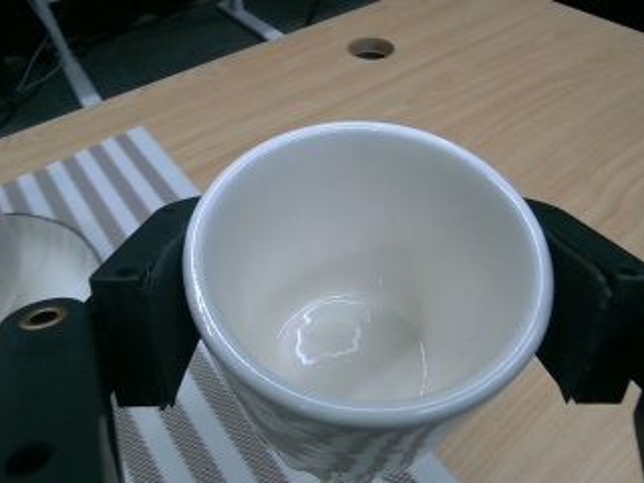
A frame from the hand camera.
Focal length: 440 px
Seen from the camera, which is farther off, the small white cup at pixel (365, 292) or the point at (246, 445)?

The point at (246, 445).

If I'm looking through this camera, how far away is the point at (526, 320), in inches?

3.0 inches.

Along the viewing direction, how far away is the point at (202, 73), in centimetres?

44.3 centimetres.

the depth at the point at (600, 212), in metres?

0.303 metres.

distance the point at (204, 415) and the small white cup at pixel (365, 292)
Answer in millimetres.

138 millimetres.

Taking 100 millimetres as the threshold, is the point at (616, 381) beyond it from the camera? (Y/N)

N.

